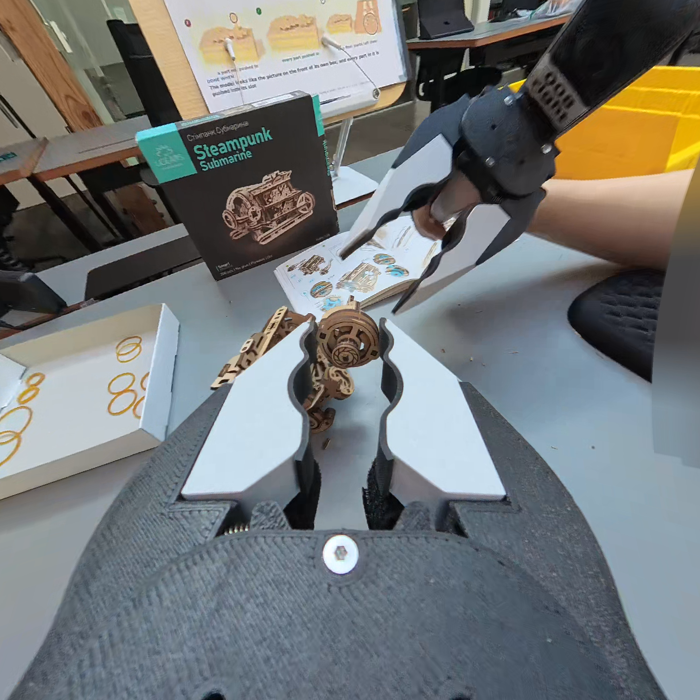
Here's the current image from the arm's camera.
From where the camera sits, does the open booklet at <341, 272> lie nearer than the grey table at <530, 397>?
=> no
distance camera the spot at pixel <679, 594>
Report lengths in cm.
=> 16.1 centimetres
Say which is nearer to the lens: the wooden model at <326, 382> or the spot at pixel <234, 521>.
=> the spot at pixel <234, 521>
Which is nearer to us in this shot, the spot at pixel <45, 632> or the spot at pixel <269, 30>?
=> the spot at pixel <45, 632>
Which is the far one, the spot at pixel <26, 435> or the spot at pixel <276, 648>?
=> the spot at pixel <26, 435>
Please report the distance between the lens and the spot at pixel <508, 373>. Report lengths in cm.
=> 26.3 centimetres
